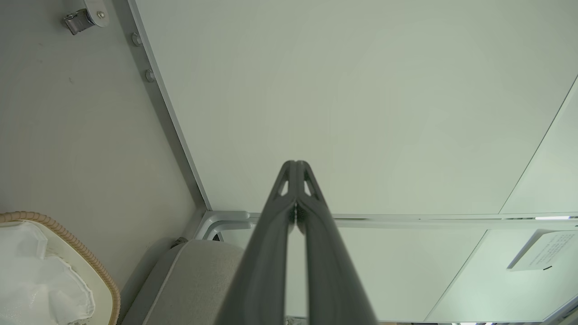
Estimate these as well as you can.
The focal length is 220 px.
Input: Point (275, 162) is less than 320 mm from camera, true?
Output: No
